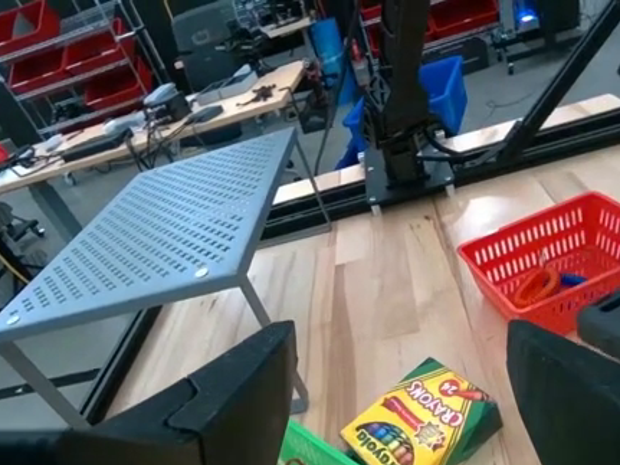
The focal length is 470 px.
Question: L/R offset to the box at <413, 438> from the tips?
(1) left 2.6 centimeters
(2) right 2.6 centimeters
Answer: 2

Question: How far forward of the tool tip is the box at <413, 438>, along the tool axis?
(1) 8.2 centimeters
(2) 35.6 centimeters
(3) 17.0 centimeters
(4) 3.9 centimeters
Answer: 3

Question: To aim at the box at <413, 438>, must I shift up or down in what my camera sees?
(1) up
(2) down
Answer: 2

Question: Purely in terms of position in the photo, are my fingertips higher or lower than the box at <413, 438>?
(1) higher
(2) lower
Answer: 1

